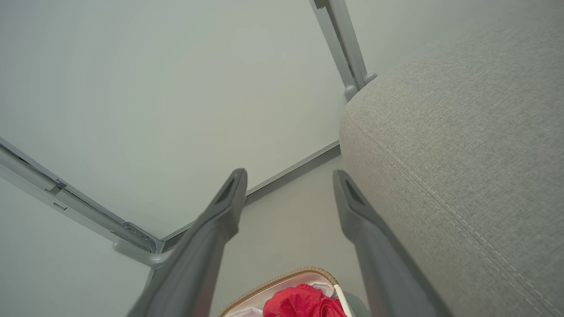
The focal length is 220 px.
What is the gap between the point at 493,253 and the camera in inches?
6.79

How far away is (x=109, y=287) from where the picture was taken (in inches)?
26.26

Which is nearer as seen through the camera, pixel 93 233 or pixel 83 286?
pixel 83 286

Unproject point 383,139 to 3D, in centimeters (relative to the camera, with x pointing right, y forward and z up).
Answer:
(14.3, 31.0, 5.1)

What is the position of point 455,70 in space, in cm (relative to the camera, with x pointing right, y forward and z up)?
(23.3, 28.6, 14.3)

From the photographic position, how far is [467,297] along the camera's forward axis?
0.665ft

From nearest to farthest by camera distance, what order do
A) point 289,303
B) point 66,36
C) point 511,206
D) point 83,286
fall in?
point 511,206
point 289,303
point 66,36
point 83,286

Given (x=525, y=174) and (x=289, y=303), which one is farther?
(x=289, y=303)

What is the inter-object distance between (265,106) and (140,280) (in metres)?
0.752

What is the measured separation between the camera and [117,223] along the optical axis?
851mm

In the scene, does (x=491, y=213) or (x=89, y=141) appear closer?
(x=491, y=213)

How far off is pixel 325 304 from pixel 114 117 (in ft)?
2.509

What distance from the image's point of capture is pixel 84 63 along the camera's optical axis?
564mm

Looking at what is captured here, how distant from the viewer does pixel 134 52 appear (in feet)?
1.865

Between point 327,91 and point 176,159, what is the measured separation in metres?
0.551

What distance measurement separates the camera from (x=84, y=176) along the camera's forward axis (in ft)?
2.451

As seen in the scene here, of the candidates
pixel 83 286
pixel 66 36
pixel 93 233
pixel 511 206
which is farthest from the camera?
pixel 93 233

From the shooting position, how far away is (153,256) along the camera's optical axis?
2.785 ft

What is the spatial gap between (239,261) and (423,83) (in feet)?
2.333

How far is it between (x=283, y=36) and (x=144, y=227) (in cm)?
89.1

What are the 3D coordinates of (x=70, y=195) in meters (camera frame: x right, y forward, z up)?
(-0.761, 0.756, -0.070)

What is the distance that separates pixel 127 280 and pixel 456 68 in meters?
1.016

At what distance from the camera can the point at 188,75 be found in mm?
618
